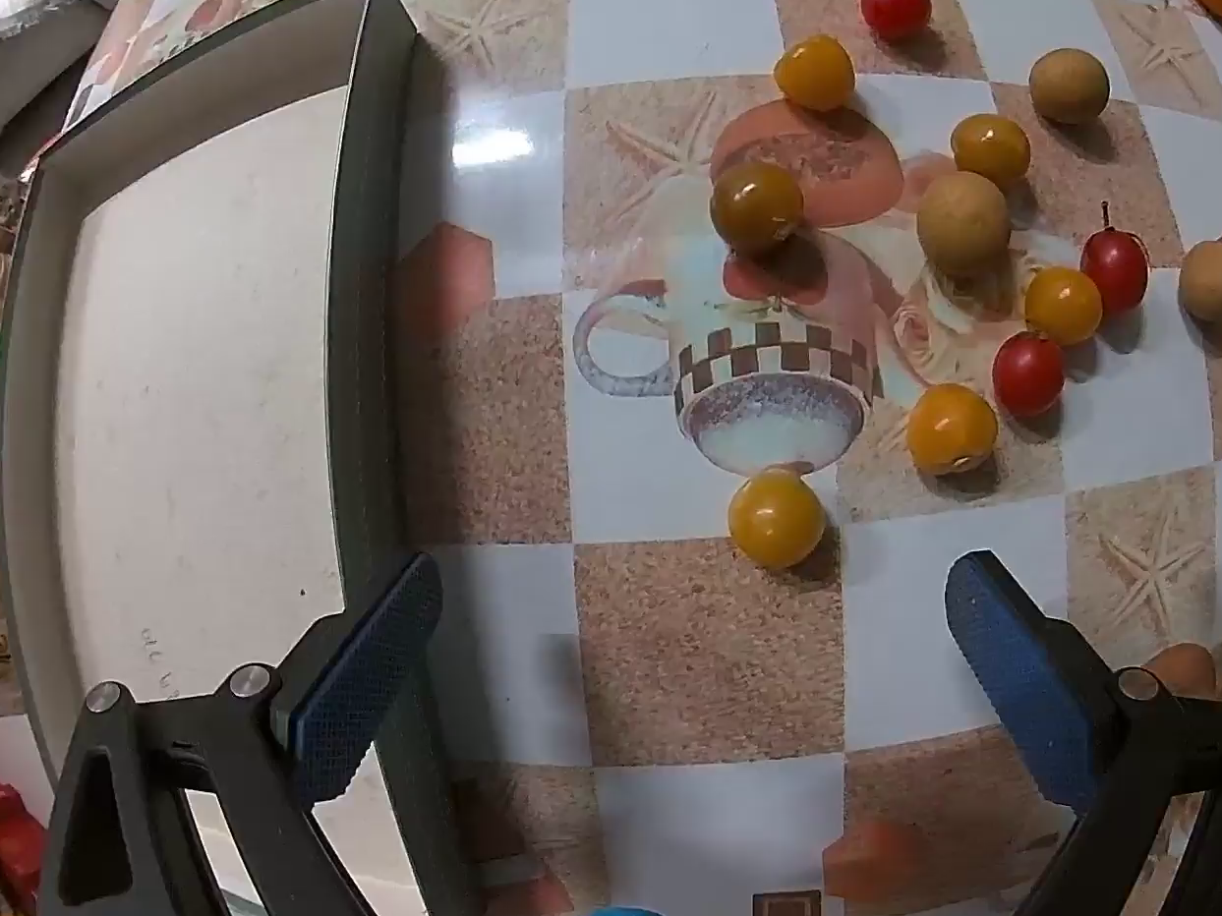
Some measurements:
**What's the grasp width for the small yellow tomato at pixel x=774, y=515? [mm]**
22mm.

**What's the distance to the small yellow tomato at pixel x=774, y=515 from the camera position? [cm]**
12.7cm.

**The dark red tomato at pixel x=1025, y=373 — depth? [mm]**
132mm.

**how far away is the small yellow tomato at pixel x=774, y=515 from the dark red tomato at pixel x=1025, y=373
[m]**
0.071m.

